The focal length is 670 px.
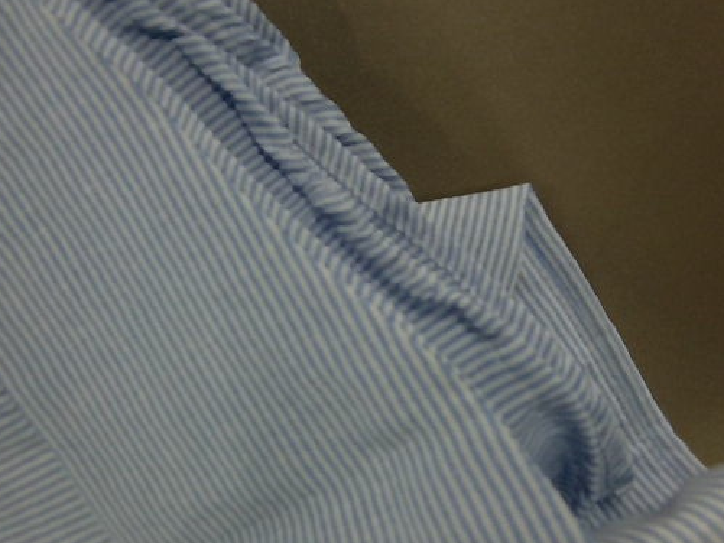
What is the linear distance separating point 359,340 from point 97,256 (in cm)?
6.3

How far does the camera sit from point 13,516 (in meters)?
0.159

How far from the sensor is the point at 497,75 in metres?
0.177

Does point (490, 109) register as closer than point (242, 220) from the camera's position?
No

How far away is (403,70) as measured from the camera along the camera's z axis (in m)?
0.176

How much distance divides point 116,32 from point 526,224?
0.113 meters

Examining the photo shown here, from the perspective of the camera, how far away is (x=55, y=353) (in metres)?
0.153

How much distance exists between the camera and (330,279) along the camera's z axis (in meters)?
0.144

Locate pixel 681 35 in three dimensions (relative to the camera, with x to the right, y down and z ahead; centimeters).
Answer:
(8.4, -6.2, 17.8)

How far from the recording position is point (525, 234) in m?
0.179

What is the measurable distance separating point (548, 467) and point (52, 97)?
0.145 m

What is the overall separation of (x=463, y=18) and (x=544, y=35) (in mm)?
22

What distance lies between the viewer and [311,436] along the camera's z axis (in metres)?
0.144

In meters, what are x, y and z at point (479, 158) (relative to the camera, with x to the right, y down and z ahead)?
(0.031, -0.030, 0.178)

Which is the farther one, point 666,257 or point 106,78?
point 666,257

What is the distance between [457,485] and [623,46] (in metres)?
0.122

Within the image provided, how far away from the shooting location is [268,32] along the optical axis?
167 millimetres

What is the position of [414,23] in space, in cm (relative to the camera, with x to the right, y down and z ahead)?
(1.3, -6.4, 17.5)

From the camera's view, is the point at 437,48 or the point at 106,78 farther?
the point at 437,48

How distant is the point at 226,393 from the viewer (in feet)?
0.488

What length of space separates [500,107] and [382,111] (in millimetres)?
31
